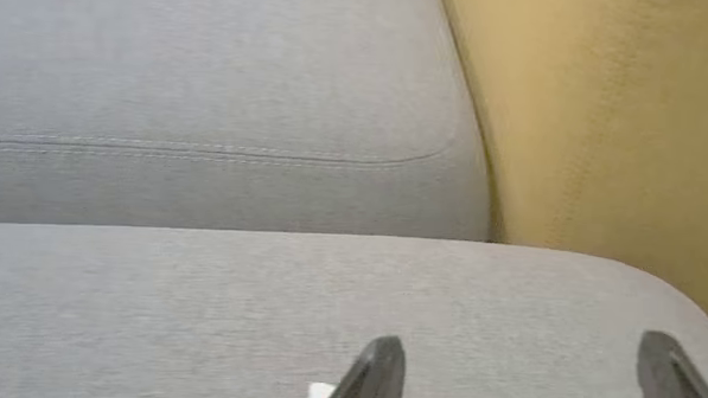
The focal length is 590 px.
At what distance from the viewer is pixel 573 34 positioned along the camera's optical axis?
391 mm

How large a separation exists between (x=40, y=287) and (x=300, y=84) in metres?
0.241

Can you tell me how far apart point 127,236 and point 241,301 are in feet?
0.253

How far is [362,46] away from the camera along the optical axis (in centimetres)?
52.6

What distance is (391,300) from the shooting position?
0.945 feet

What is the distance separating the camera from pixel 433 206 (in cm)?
44.8

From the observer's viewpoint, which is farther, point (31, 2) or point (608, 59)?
point (31, 2)

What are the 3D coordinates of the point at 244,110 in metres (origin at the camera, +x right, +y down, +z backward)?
(-0.070, -0.057, -0.443)

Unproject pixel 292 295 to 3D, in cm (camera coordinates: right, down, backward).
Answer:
(-2.8, 4.6, -28.7)

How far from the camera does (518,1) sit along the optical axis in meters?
0.488

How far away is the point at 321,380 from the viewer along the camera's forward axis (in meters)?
0.241

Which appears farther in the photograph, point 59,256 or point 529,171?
point 529,171

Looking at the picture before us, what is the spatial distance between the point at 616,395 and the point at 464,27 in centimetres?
49.4

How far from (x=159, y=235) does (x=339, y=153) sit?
0.475 feet

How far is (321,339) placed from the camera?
26.2cm

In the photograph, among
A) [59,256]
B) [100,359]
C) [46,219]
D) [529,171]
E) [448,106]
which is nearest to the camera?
[100,359]

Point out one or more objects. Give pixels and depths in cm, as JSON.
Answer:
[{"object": "yellow back cushion", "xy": [702, 45], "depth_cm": 32.0}]

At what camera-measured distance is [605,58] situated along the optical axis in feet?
1.195
